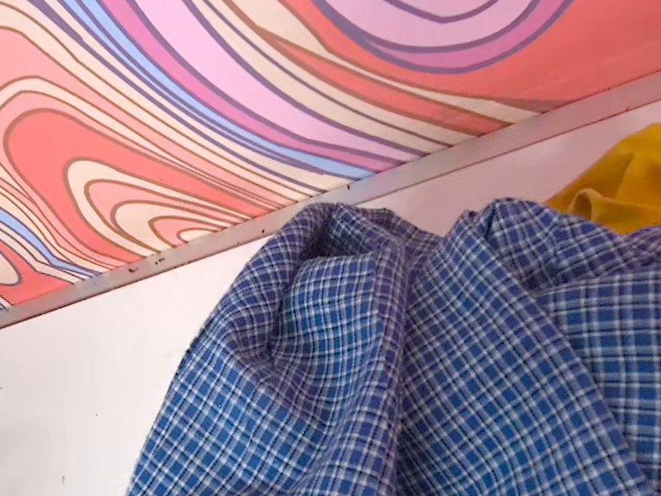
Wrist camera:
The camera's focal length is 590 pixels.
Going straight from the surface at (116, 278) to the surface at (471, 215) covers 43.4 centimeters.
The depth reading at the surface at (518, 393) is 19.6 centimeters.
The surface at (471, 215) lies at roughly 24.1 centimeters from the camera.
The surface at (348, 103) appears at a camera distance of 44.0 centimeters.
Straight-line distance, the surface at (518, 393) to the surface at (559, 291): 3.4 centimeters.
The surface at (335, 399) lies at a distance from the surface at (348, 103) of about 27.0 centimeters.
